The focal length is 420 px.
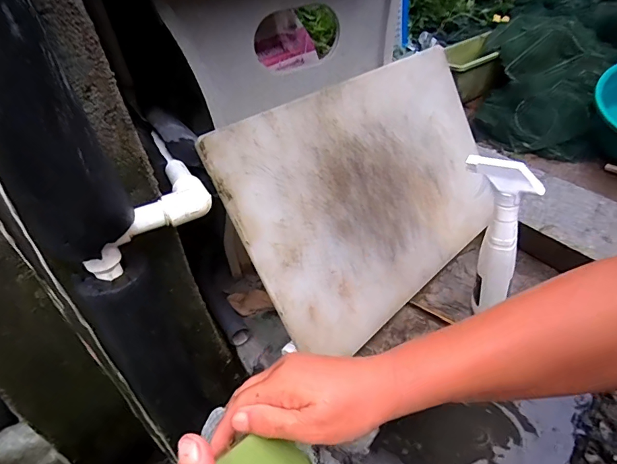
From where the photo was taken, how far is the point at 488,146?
1319mm

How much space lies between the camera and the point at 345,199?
0.64 m

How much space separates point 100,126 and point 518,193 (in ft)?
1.59

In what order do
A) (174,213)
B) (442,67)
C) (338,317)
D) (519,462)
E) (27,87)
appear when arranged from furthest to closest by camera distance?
1. (442,67)
2. (519,462)
3. (338,317)
4. (174,213)
5. (27,87)

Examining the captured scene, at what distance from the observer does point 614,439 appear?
0.67 meters

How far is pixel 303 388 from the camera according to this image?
31.3cm

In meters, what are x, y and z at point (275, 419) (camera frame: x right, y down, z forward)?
(-0.024, 0.137, 0.310)

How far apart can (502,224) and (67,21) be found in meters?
0.53

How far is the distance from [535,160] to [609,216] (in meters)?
0.36

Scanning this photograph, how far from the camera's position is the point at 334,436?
304 mm

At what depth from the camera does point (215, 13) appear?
1.908 ft

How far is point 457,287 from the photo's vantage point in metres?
0.72

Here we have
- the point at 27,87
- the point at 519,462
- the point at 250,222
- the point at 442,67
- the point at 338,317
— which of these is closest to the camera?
the point at 27,87

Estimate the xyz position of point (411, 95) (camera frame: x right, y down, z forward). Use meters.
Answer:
(0.181, -0.239, 0.743)

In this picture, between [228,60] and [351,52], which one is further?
[351,52]

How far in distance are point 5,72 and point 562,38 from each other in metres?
1.63

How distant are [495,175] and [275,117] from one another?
298 millimetres

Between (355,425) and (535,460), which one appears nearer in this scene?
(355,425)

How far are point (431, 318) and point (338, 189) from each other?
0.26 m

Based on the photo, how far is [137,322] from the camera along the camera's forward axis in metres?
0.44

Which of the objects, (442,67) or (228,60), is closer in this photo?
(228,60)

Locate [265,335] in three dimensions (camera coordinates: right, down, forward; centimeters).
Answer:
(-6.9, 16.7, 68.6)

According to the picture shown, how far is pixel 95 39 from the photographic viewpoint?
374mm
